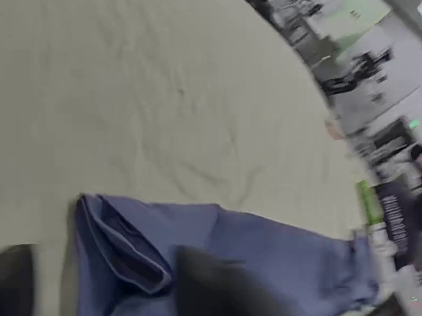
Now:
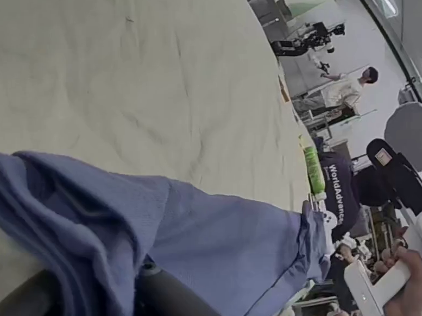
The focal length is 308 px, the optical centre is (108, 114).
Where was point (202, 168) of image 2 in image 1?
[249, 201]
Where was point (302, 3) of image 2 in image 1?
[348, 36]
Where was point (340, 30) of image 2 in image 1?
[389, 55]
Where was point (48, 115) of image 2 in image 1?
[132, 164]
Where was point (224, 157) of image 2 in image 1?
[269, 192]
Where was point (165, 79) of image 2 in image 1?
[213, 133]
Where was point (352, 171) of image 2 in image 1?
[412, 198]
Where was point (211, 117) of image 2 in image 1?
[255, 160]
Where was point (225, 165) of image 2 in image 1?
[270, 199]
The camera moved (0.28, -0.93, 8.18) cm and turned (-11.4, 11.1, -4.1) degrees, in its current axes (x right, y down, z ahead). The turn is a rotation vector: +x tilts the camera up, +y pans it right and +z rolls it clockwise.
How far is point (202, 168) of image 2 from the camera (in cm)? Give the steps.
In image 1: (249, 201)
Lens distortion: too large to triangulate
Estimated depth: about 26.9 cm
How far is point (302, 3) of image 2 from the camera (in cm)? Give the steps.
In image 1: (348, 36)
Lens distortion: too large to triangulate
Estimated depth: about 460.7 cm
